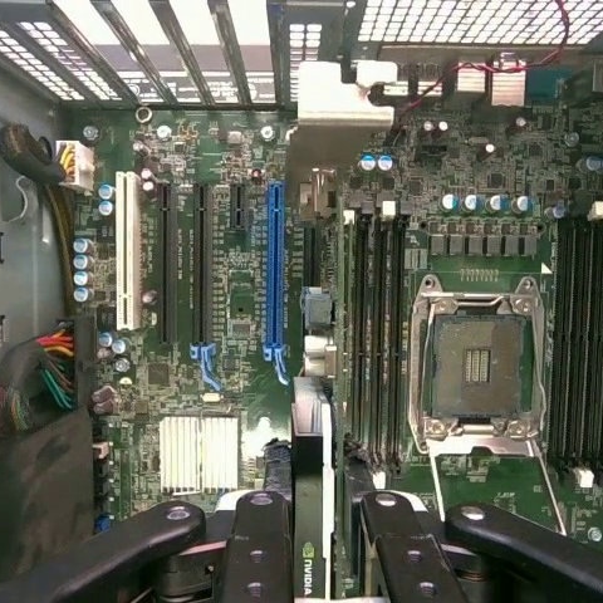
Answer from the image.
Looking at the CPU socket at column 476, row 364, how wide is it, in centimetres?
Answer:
Looks like 7.5 centimetres.
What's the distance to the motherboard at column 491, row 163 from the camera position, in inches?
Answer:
10.9 inches.
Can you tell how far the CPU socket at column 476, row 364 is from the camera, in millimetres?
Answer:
About 281 millimetres.
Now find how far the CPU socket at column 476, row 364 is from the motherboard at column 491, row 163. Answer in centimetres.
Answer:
Around 11.4 centimetres, point to point.
